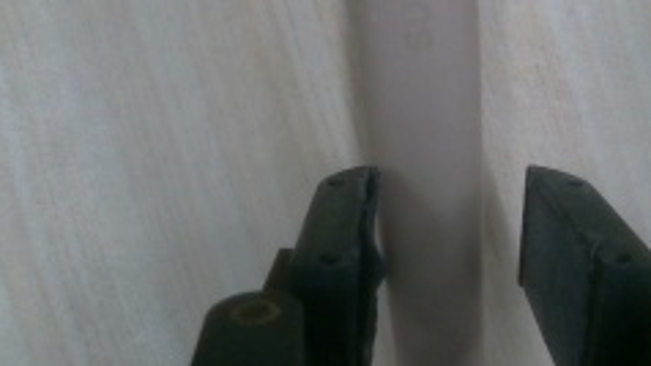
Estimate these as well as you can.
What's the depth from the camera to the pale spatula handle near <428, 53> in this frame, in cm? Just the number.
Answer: 12
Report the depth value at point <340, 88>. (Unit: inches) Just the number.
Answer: 5
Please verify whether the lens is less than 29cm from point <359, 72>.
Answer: yes
